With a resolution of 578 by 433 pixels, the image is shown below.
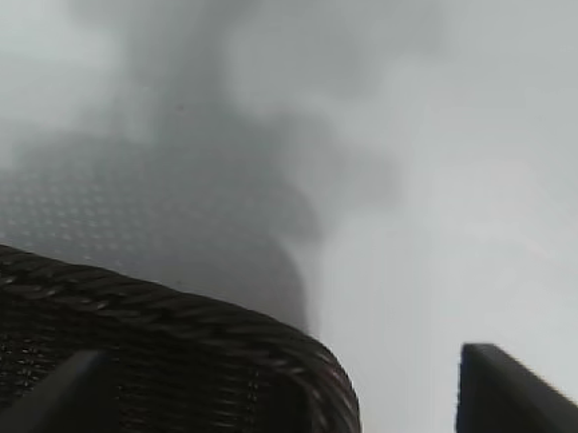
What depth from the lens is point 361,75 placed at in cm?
33.4

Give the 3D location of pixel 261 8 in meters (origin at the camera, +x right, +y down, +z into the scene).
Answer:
(-0.014, -0.106, 0.351)

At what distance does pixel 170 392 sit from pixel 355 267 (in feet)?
0.351

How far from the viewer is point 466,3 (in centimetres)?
32.7

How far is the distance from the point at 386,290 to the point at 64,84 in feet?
0.672

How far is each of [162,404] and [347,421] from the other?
142 millimetres

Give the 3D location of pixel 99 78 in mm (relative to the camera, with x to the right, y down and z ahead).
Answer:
(-102, -74, 368)

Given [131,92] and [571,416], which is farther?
[131,92]

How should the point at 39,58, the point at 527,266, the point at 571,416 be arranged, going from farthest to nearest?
the point at 39,58 > the point at 527,266 > the point at 571,416

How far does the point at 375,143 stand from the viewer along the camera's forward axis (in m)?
0.328

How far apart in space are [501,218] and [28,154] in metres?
0.246

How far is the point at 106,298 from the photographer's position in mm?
236

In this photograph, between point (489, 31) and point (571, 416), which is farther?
point (489, 31)

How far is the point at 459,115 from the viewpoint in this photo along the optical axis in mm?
320

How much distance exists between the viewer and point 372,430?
0.311 meters

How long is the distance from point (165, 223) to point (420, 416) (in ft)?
0.505

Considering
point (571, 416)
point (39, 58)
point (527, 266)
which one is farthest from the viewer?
point (39, 58)

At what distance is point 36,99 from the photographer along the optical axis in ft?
1.231

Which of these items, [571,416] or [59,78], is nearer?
[571,416]

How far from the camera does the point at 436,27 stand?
329 millimetres

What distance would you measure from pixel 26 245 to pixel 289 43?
0.573 ft

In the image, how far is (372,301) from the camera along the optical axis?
318mm

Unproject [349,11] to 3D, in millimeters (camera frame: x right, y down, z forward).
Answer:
(30, -101, 340)
